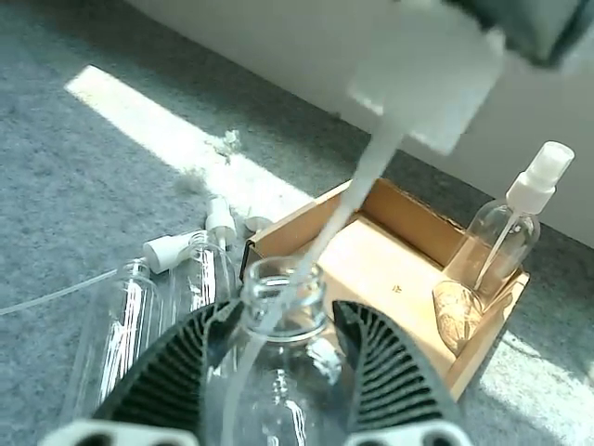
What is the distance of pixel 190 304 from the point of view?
10.92 inches

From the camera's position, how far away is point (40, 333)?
0.242m

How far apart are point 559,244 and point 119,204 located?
41.5 cm

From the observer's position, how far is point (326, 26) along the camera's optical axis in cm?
48.2

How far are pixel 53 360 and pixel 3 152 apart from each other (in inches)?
8.22

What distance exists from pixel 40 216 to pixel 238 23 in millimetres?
367

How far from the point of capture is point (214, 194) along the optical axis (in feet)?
1.200

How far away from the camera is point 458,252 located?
31.0cm

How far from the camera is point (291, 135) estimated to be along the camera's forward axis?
0.469 m

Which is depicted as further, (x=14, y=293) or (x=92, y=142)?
(x=92, y=142)

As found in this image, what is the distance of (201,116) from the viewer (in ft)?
1.498

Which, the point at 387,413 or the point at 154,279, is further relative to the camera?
the point at 154,279

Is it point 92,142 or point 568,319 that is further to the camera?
point 92,142

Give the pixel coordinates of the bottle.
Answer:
(279,376)

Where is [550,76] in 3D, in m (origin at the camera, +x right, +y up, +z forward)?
(0.223, 0.135, 0.385)

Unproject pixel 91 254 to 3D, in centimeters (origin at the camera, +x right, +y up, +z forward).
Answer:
(-15.0, -2.1, 29.1)

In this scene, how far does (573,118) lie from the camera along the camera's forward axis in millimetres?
390

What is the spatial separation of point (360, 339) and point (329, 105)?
463 millimetres
